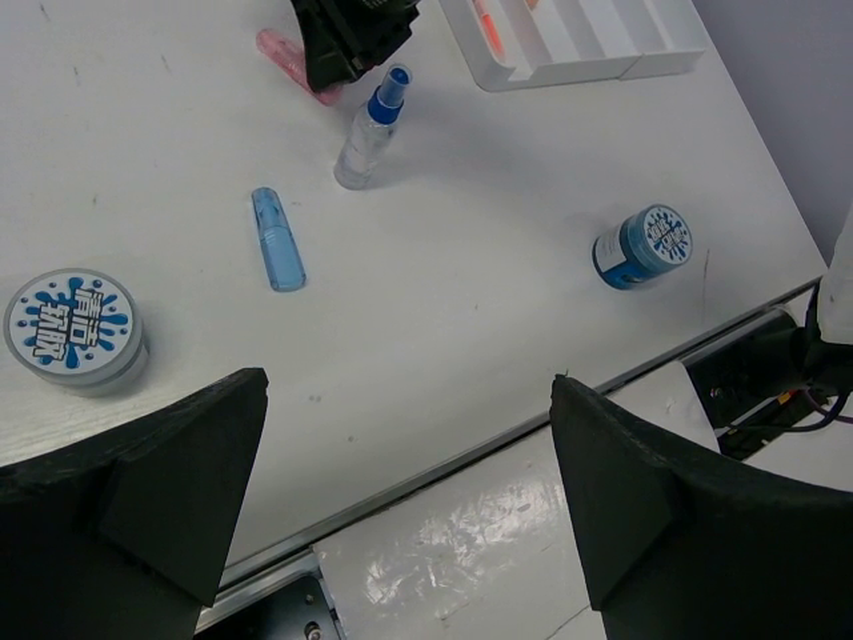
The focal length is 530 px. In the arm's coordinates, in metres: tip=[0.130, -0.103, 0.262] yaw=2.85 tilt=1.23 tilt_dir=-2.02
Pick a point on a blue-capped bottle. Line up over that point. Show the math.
Blue-capped bottle: at (375, 126)
Going straight down, the gripper lands at: (277, 450)
Offset right in the picture ≈ 0.035 m
Offset up in the picture ≈ 0.221 m
Picture right, in the arm's axes = (cos(yaw), sin(yaw)) = (cos(2.85), sin(2.85)) = (-0.958, 0.287)
Picture up, in the arm's axes = (-sin(yaw), cos(yaw)) = (-0.287, -0.958)
Move = offset right × picture right + offset up × picture up = 0.035 × (-0.958, 0.287) + 0.221 × (-0.287, -0.958) = (-0.097, -0.202) m
New position = tip + move = (0.130, -0.103) + (-0.097, -0.202) = (0.033, -0.305) m
Distance to move = √((-0.097)² + (-0.202)²) = 0.224 m
Lined up before the move (within 0.02 m)? 0.224 ≥ 0.02, so no
